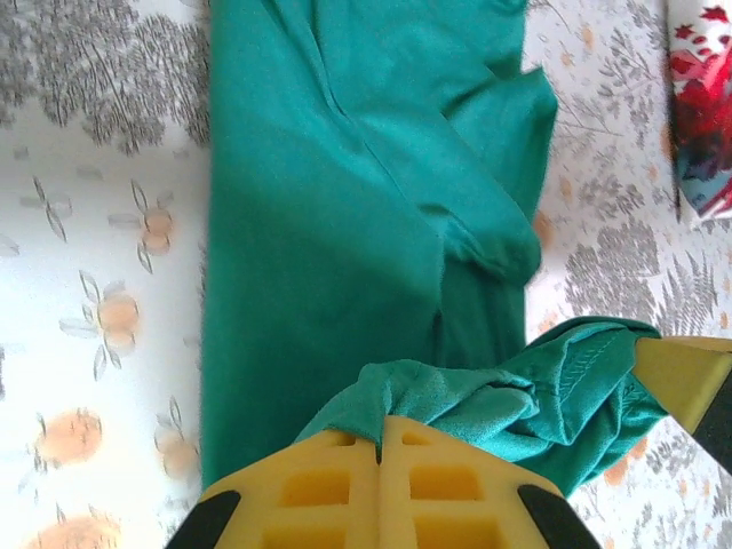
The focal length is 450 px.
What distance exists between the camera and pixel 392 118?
8.58 inches

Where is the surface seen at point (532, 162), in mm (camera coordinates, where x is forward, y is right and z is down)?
(268, 98, -68)

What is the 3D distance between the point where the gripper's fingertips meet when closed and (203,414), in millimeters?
105

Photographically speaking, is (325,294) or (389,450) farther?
(325,294)

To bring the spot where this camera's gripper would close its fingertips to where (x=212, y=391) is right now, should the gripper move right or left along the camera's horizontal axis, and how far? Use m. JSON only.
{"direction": "left", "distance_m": 0.063}

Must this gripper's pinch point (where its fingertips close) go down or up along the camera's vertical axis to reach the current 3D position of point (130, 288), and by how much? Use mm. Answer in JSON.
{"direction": "up", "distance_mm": 29}

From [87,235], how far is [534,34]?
0.31 metres

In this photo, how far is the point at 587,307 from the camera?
0.34m

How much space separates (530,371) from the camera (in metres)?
0.18

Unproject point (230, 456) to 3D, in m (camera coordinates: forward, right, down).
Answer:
(0.174, -0.055, 0.071)

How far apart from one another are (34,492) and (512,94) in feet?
0.91

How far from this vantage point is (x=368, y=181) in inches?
8.17

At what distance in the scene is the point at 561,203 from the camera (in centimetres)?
32.3

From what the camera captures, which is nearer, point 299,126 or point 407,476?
point 407,476

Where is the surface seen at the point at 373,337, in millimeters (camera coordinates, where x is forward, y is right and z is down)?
(203, 2, 29)

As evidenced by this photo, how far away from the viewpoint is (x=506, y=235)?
252 millimetres

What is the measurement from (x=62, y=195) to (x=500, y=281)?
0.703 ft

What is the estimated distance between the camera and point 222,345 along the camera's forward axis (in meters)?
0.17

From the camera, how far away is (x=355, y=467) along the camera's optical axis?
70mm

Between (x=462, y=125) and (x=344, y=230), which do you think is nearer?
(x=344, y=230)

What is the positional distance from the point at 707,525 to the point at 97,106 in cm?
61.8

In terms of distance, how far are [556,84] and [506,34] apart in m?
0.08

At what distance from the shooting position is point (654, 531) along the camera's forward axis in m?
0.39

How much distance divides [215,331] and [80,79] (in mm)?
102

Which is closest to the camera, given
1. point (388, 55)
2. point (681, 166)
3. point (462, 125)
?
point (388, 55)

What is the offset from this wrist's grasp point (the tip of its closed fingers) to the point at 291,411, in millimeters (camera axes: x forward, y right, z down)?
(92, -35, 22)

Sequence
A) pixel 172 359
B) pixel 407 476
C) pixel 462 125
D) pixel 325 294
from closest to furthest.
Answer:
pixel 407 476 → pixel 172 359 → pixel 325 294 → pixel 462 125
